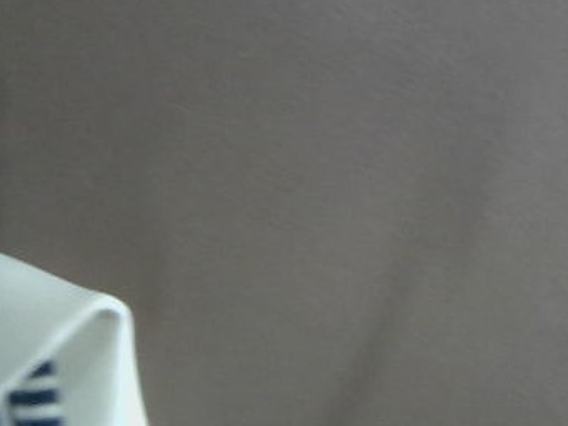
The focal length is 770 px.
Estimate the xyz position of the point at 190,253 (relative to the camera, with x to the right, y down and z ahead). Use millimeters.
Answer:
(-25, 11, 209)

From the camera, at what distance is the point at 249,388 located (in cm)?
21.6

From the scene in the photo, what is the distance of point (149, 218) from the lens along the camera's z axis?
206 mm

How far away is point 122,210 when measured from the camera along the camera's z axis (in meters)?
0.205

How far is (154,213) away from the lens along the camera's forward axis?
20.7 centimetres

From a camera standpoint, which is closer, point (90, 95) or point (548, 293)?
point (90, 95)

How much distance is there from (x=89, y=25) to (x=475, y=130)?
111 mm

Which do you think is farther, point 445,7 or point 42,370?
point 445,7

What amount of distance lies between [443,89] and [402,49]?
0.056 feet

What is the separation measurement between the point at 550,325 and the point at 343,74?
0.326 feet

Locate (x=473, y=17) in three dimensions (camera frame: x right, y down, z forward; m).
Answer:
(0.055, -0.057, 0.218)

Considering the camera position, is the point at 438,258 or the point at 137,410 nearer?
the point at 137,410

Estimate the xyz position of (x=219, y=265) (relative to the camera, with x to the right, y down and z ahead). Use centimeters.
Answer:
(-1.7, 1.4, 21.1)

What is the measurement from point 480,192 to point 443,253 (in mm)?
21

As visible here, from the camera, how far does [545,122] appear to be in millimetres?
226

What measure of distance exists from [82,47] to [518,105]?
12.4 cm

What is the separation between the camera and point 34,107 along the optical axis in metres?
0.198

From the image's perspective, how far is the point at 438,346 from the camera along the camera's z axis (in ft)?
0.739

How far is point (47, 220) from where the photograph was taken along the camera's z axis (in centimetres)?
20.2

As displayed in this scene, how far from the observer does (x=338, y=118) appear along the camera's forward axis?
0.213 meters
